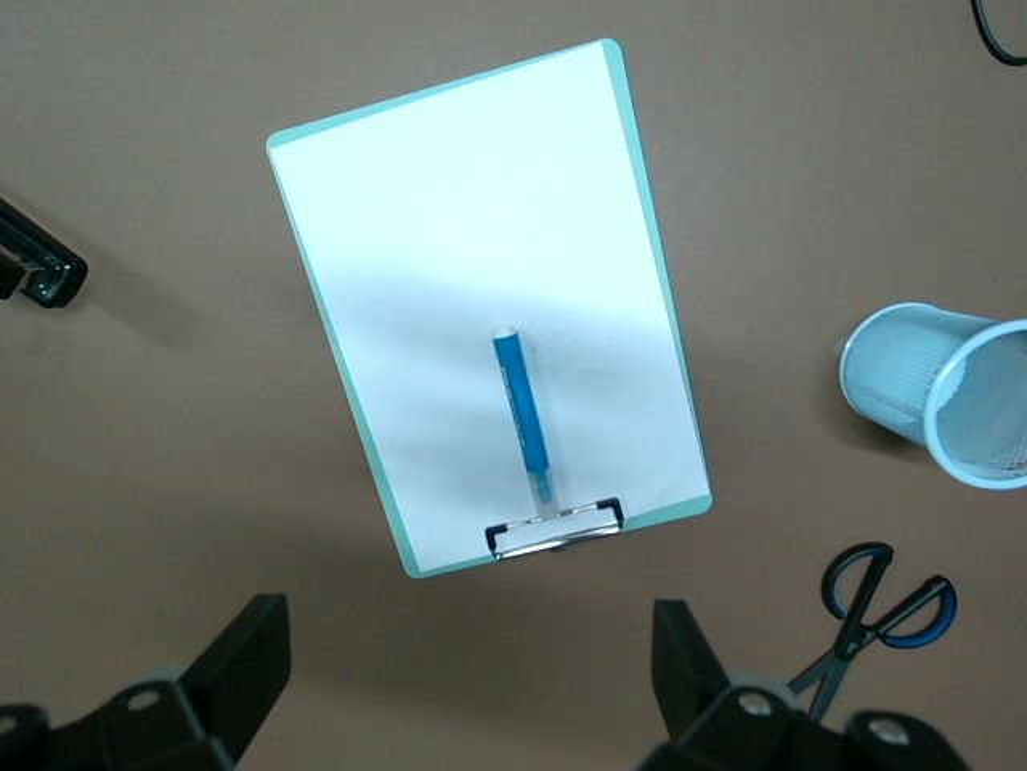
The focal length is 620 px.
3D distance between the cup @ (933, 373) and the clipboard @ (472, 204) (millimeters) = 272
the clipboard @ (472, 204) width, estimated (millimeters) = 222
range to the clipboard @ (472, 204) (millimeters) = 386
